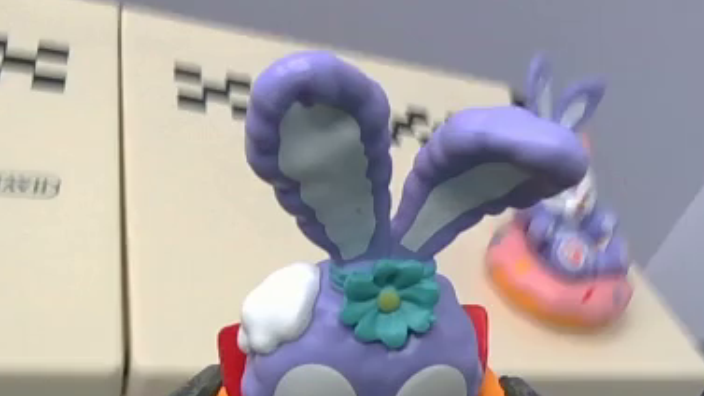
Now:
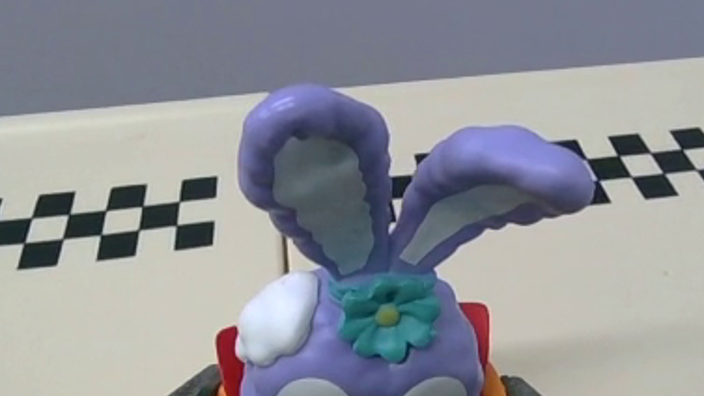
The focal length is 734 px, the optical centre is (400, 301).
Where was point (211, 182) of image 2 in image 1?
[63, 53]
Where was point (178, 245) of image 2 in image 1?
[34, 88]
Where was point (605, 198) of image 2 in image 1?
hidden
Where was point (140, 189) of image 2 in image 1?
[2, 42]
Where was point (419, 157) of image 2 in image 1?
[227, 81]
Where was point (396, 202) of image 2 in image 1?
[207, 102]
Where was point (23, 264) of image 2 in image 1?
out of view
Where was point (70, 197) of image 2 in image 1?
out of view
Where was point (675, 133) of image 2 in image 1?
[407, 113]
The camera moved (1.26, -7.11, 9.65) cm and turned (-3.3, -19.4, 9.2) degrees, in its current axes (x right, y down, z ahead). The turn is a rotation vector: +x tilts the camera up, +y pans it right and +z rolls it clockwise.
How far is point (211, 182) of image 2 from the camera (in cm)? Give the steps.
Match in image 1: (63, 53)
Lens distortion: small
Without the rotation = (63, 53) rotated by (3.3, 19.4, -9.2) degrees = (294, 65)
Shift in y = 65 − 182 = -117 px
Pixels from centre = 65 − 301 = -236 px
Depth = (focal length × move down − pixels from centre × move ahead) / shift = (734 × (-7.11) − (-236) × 9.65) / (-117) = (-5218.74 − (-2277.4)) / (-117) = -2941.34 / (-117) = 25.1 cm
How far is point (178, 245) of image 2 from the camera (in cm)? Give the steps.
Match in image 1: (34, 88)
Lens distortion: small
Without the rotation = (34, 88) rotated by (3.3, 19.4, -9.2) degrees = (276, 104)
Shift in y = 104 − 245 = -141 px
Pixels from centre = 104 − 301 = -197 px
Depth = (focal length × move down − pixels from centre × move ahead) / shift = (734 × (-7.11) − (-197) × 9.65) / (-141) = (-5218.74 − (-1901.05)) / (-141) = -3317.69 / (-141) = 23.5 cm
